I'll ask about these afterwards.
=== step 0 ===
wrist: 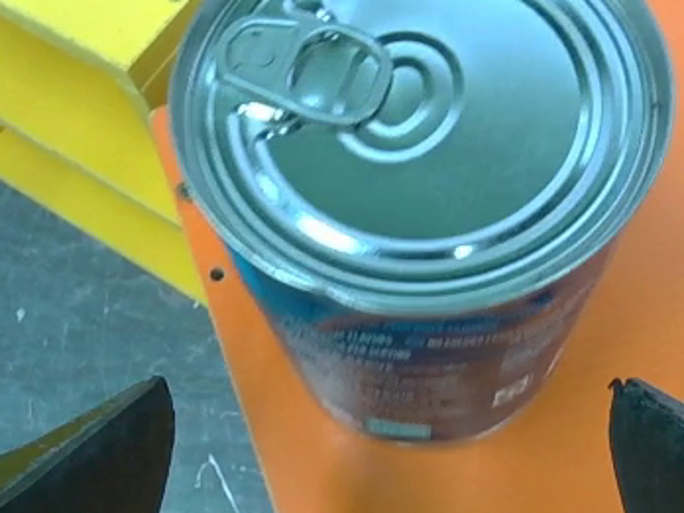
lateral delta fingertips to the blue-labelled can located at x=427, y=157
right 0.7 centimetres
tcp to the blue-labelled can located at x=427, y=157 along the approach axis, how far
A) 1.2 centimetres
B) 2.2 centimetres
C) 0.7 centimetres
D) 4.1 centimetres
B)
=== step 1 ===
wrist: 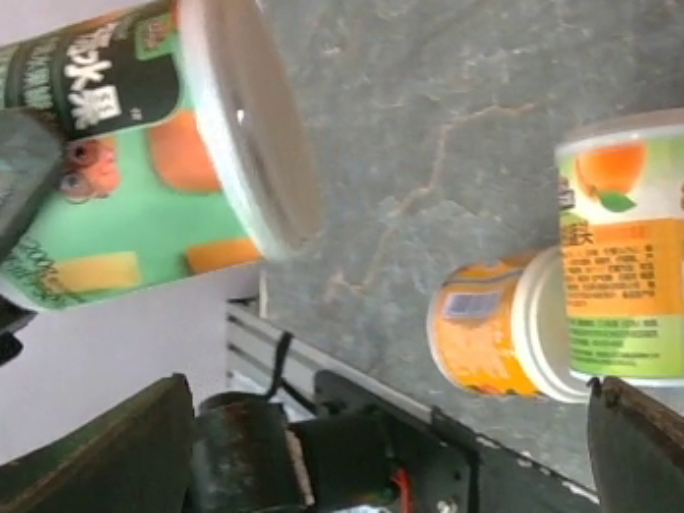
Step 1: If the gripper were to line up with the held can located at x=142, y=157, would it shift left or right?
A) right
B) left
B)
